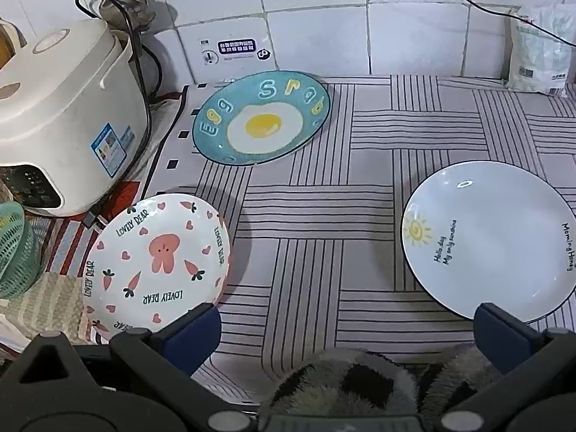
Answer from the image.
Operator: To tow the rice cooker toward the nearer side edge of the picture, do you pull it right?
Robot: no
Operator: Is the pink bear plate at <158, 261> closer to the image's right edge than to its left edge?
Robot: no
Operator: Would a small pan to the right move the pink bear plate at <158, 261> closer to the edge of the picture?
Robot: yes
